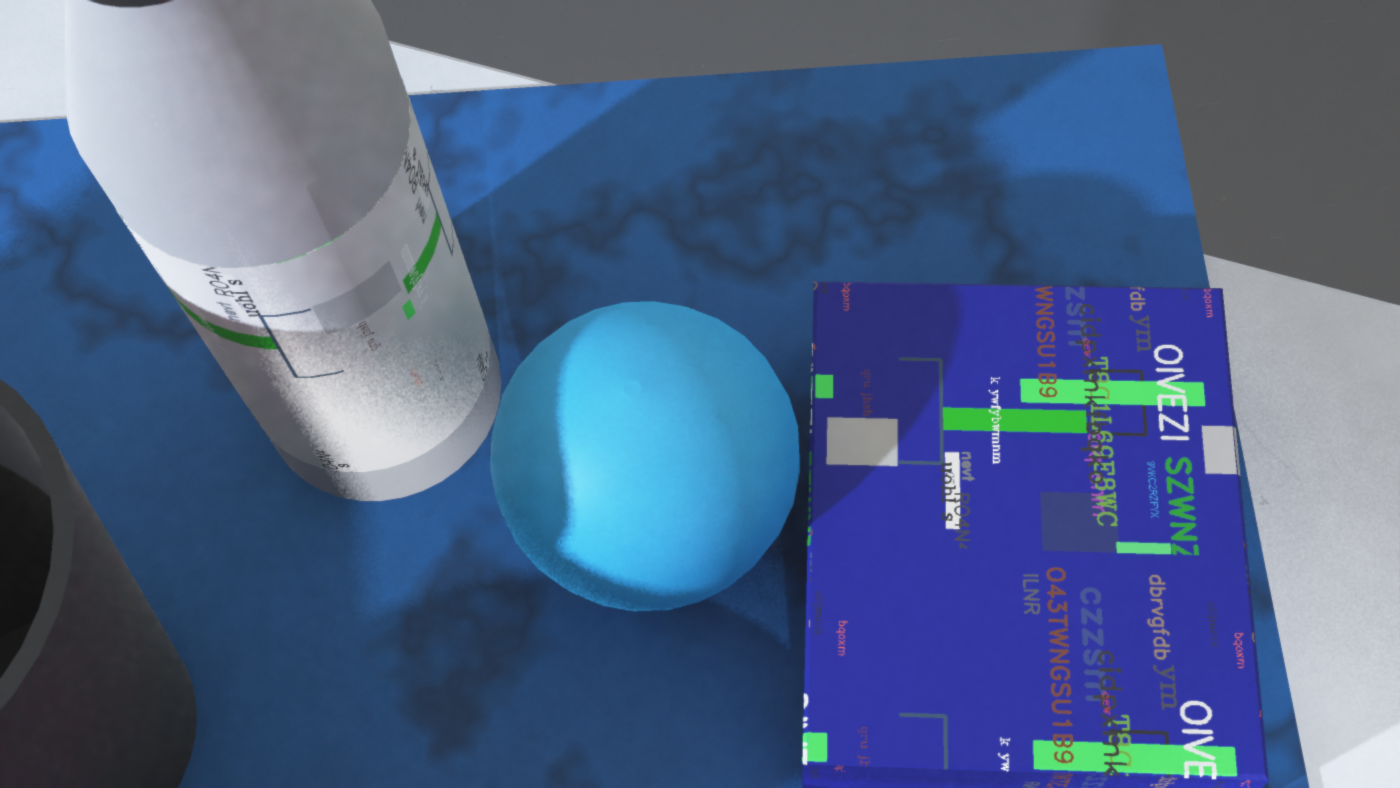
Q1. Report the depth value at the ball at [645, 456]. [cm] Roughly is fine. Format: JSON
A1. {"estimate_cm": 29}

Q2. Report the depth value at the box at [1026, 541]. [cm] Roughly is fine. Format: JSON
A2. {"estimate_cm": 31}

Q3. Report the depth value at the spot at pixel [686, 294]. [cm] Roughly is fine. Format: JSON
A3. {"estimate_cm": 37}

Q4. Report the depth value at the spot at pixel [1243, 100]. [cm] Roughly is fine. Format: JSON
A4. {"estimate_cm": 137}

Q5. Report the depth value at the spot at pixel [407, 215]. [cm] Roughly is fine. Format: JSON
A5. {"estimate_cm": 28}

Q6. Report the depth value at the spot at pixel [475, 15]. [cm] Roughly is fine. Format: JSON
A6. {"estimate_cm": 145}

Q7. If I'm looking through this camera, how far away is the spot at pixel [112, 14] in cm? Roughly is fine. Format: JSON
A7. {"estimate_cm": 23}

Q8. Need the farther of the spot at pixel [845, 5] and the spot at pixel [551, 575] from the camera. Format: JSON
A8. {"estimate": "spot at pixel [845, 5]"}

